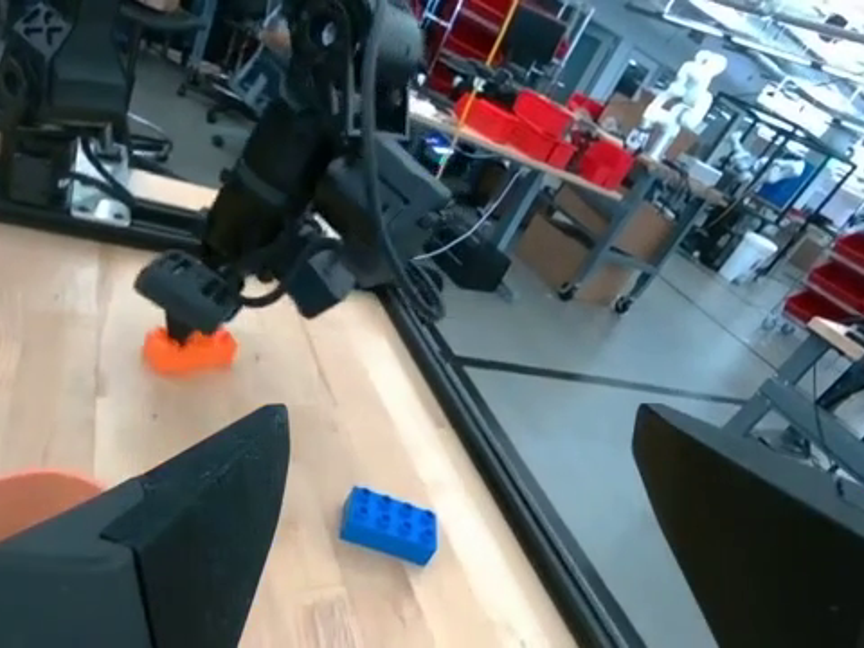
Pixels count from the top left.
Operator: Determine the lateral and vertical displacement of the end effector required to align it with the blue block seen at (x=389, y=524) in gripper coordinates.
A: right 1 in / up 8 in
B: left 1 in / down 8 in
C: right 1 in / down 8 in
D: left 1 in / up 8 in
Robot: B
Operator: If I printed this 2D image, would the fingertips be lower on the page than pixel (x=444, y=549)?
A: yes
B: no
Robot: B
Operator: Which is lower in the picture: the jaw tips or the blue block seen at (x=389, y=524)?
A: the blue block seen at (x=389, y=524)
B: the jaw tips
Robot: A
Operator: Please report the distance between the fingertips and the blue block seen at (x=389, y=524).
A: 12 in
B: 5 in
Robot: A
